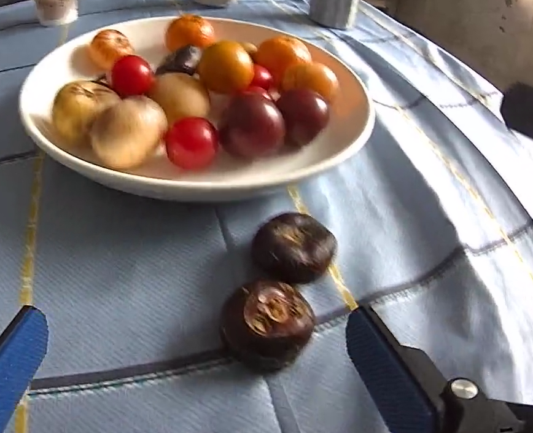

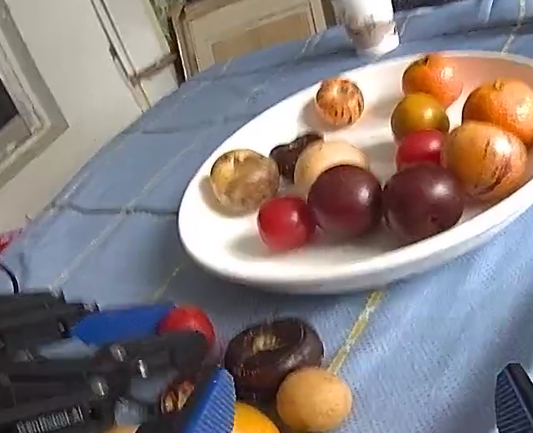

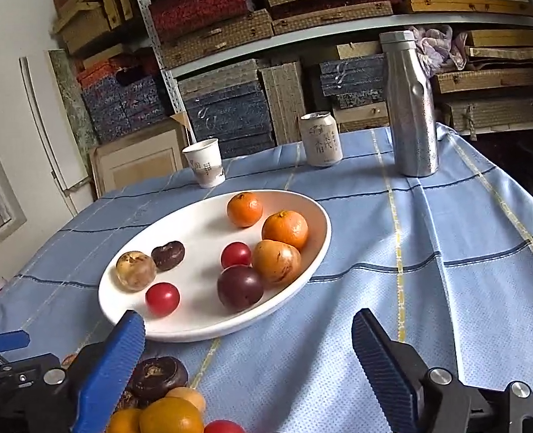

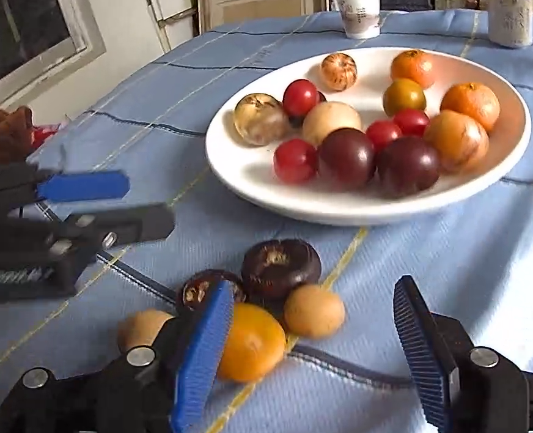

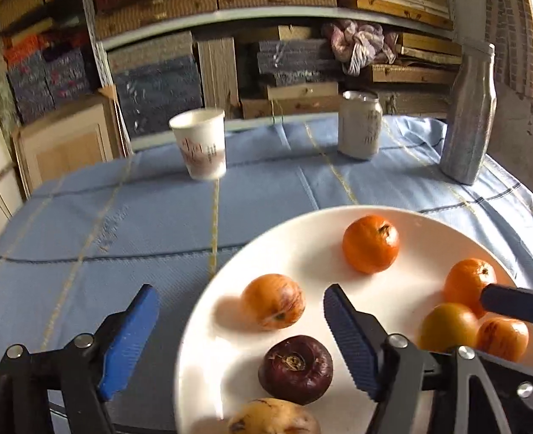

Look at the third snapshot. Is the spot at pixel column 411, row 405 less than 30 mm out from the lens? no
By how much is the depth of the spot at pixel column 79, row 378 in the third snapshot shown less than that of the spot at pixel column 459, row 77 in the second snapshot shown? 267 mm
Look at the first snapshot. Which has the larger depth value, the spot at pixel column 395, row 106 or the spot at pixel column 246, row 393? the spot at pixel column 395, row 106
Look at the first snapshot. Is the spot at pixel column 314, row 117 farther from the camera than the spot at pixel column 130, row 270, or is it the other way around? the spot at pixel column 314, row 117
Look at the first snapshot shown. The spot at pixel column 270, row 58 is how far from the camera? 285 mm
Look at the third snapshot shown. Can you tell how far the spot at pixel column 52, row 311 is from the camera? 338 mm
